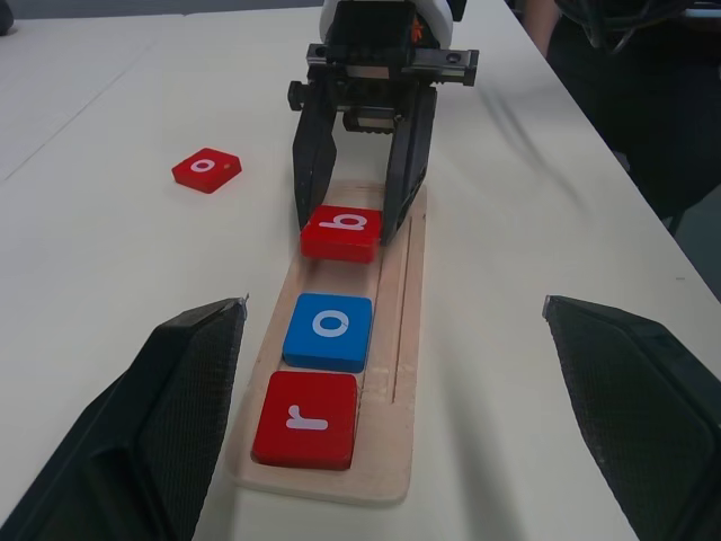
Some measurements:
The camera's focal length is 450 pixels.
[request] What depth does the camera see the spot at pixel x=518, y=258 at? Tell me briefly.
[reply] Roughly 21.2 cm.
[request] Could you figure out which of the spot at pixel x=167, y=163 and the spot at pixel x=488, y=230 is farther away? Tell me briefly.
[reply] The spot at pixel x=167, y=163, it's more distant.
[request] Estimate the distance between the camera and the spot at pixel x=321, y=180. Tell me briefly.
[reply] It's 21.4 cm away.
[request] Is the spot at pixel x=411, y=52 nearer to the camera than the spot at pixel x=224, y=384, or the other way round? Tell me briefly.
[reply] It's the spot at pixel x=224, y=384.
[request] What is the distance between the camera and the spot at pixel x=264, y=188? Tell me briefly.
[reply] The depth is 26.2 cm.
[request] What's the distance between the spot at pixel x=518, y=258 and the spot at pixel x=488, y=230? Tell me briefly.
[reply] Around 2.3 cm.
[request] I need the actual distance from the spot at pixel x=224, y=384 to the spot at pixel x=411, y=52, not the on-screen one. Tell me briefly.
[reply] About 16.9 cm, straight-line.
